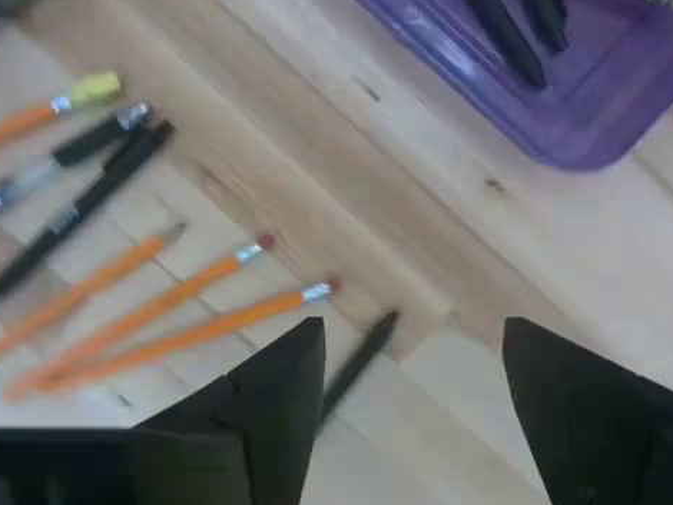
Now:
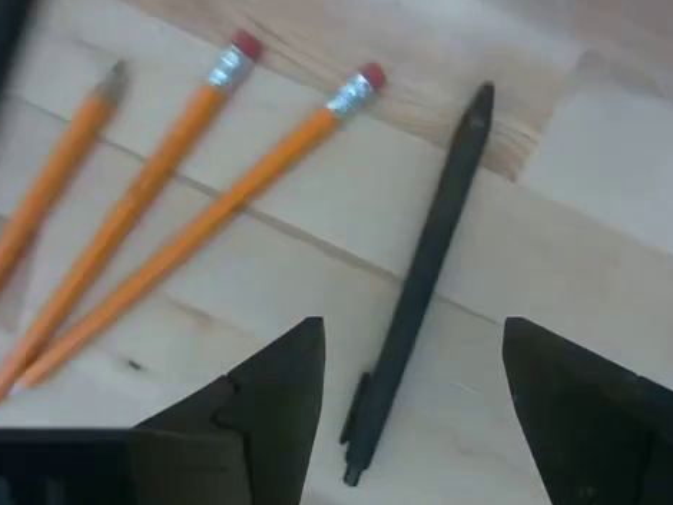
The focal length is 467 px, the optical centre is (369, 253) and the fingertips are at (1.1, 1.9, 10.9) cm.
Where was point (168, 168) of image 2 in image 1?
[192, 290]
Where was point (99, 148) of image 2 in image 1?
[148, 264]
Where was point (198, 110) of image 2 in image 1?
[223, 268]
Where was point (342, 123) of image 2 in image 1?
[309, 302]
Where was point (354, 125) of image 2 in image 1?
[315, 305]
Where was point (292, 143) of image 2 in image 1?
[275, 305]
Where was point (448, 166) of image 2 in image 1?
[362, 345]
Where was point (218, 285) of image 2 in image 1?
[201, 368]
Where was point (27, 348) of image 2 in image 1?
[50, 371]
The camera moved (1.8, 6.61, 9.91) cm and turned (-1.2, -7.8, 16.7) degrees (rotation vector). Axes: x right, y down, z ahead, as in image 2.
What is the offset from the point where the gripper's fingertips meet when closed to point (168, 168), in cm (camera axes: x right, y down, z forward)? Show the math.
In image 1: (192, 290)
Lens distortion: small
With the camera's turn undone = (192, 290) rotated by (1.2, 7.8, -16.7) degrees = (277, 317)
Parallax in y = 317 − 168 = 149 px
Pixels from centre = 317 − 253 = 64 px
Depth = (focal length × move down − pixels from centre × move ahead) ÷ parallax = (467 × 6.61 − 64 × 9.91) ÷ 149 = (3086.87 − 634.24) ÷ 149 = 2452.63 ÷ 149 = 16.5 cm
Right of the camera = (x − centre x) × depth ÷ focal length = (168 − 369) × 16.5 ÷ 467 = -7.1 cm
Down from the camera = (y − centre y) × depth ÷ focal length = (168 − 253) × 16.5 ÷ 467 = -3.0 cm
From the fingertips = (right, down, depth) − fingertips = (-7.1, -3.0, 16.5) − (1.1, 1.9, 10.9) = (-8.2, -4.9, 5.6) cm
Between the fingers? no
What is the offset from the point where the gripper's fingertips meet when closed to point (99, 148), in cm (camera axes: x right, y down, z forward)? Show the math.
In image 1: (148, 264)
Lens distortion: small
With the camera's turn undone = (148, 264) rotated by (1.2, 7.8, -16.7) degrees = (231, 305)
Parallax in y = 305 − 148 = 157 px
Pixels from centre = 305 − 253 = 52 px
Depth = (focal length × move down − pixels from centre × move ahead) ÷ parallax = (467 × 6.61 − 52 × 9.91) ÷ 157 = (3086.87 − 515.32) ÷ 157 = 2571.55 ÷ 157 = 16.4 cm
Right of the camera ≈ -9.6 cm
Down from the camera ≈ -3.8 cm
From the fingertips = (right, down, depth) − fingertips = (-9.6, -3.8, 16.4) − (1.1, 1.9, 10.9) = (-10.7, -5.7, 5.5) cm
Between the fingers? no
